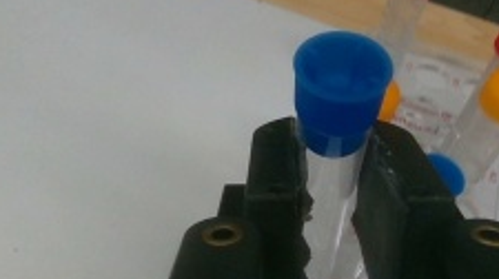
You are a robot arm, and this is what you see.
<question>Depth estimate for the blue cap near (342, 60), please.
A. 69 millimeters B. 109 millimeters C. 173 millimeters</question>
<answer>A</answer>
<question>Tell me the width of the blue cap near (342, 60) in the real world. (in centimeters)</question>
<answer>1.2 centimeters</answer>
